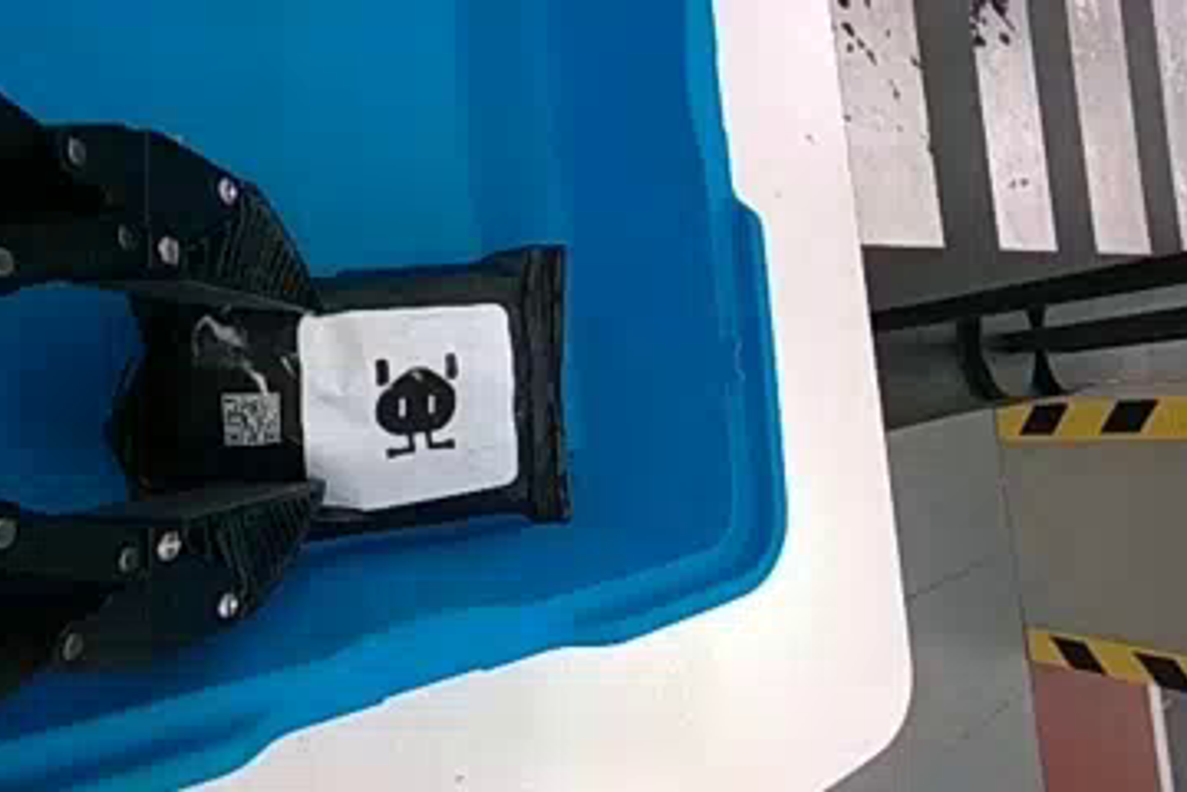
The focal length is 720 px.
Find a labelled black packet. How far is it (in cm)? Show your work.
Location: (390, 400)
Edges: (112, 418), (559, 383)
Apparent span = sqrt((559 - 112)**2 + (418 - 383)**2) = 448 px
Real span ~ 12.7 cm
Depth = focal length * real span / apparent span = 720 * 12.7 / 448 = 20.4 cm
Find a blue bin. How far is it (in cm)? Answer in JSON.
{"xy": [450, 130], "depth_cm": 25.6}
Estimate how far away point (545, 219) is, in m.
0.27
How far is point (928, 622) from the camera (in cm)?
174.4
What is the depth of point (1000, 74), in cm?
222.5
